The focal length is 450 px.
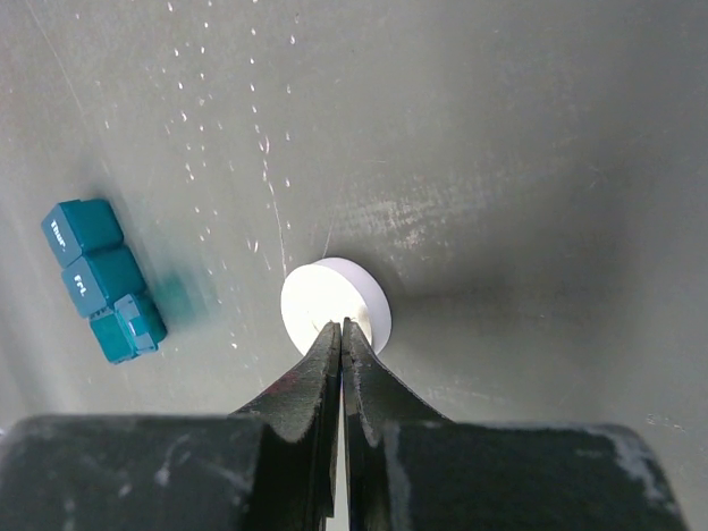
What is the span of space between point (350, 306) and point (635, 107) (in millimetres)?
93

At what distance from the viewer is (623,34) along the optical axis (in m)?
0.090

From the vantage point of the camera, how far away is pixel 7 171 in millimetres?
314

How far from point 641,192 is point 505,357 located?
5.6 centimetres

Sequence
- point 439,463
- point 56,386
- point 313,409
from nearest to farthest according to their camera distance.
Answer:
point 439,463
point 313,409
point 56,386

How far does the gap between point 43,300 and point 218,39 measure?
300 mm

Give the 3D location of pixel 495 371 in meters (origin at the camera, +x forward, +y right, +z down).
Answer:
(0.131, 0.042, 0.031)

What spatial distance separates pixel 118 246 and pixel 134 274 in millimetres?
18

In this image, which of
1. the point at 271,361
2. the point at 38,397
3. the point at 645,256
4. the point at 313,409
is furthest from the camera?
the point at 38,397

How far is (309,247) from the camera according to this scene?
160 millimetres

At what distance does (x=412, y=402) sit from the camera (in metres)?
0.083

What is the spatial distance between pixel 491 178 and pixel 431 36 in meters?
0.039

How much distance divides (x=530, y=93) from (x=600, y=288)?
50 millimetres

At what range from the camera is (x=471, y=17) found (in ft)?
0.348

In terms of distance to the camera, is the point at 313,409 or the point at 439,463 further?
the point at 313,409

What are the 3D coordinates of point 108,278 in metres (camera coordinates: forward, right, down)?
(0.226, -0.126, 0.007)

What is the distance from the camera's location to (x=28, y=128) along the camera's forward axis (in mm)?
271

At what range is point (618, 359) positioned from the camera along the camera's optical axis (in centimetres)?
10.9

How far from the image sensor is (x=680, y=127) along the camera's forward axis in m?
0.089

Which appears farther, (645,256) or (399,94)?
(399,94)

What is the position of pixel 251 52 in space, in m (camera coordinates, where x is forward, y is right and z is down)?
(0.149, -0.035, -0.071)

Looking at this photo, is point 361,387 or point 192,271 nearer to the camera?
point 361,387

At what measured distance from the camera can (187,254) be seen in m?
0.208
